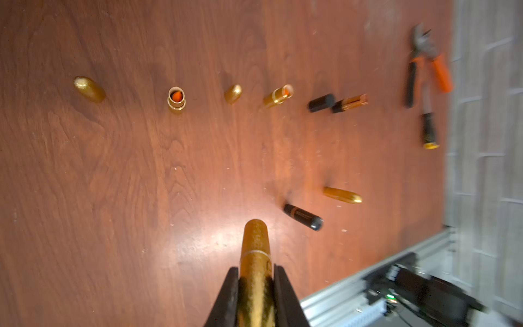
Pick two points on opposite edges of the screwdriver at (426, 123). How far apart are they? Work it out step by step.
True size ≈ 14.2 cm
Opposite edges: (421, 92), (431, 149)
Size in the image = √((431 - 421)² + (149 - 92)²) = 58 px
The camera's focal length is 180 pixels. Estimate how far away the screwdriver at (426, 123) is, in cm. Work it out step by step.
Depth = focal length · true size / size in the image = 180 · 14.2 / 58 = 44.1 cm
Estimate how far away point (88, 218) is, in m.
0.223
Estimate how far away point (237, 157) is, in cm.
29.0
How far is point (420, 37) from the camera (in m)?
0.440
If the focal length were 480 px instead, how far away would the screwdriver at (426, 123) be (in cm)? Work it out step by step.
Depth = focal length · true size / size in the image = 480 · 14.2 / 58 = 117.5 cm
